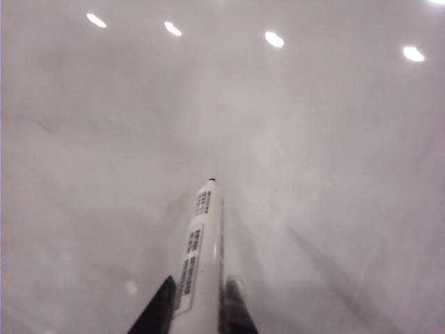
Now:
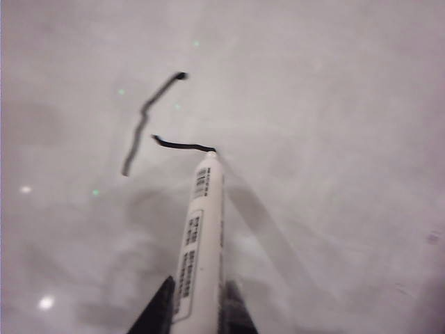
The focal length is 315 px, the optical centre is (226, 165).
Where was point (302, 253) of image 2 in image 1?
out of view
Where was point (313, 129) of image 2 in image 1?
[396, 250]
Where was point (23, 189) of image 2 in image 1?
hidden
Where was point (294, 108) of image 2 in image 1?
[375, 234]
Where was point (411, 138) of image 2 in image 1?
out of view
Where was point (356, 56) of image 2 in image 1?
[419, 191]
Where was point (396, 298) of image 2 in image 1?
out of view
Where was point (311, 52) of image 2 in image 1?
[381, 191]
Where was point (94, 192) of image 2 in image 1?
hidden
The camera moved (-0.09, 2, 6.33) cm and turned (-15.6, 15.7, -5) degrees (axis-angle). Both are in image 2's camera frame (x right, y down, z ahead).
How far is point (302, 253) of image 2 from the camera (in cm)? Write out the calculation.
In image 1: out of view, so can't triangulate
Depth by eye: about 18.8 cm
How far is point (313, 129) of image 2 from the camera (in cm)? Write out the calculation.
In image 1: (396, 250)
Lens distortion: small
Corrected for the turn = (396, 250) rotated by (15.6, -15.7, 5) degrees = (289, 167)
Parallax in y = 167 - 129 = 38 px
Pixels from centre = 167 - 165 = 2 px
Depth = (focal length * move down - pixels from centre * move ahead) / parallax = (315 * 2 - 2 * 6.33) / 38 = (630 - 12.66) / 38 = 617.34 / 38 = 16.2 cm
